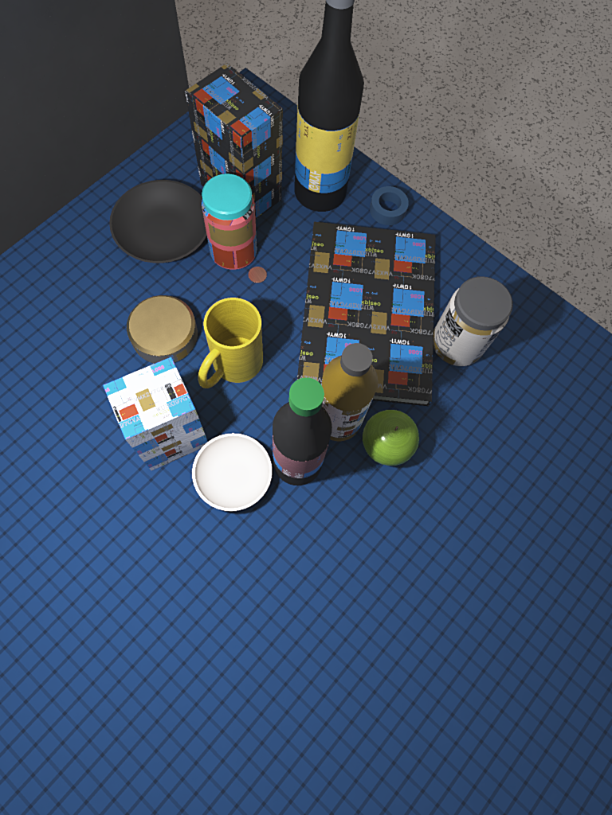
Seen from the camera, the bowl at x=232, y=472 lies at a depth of 28.2 in.
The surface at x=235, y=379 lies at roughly 29.5 in from the camera.
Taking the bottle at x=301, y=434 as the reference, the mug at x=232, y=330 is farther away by 7.7 in.
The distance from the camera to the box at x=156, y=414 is 23.7 in.
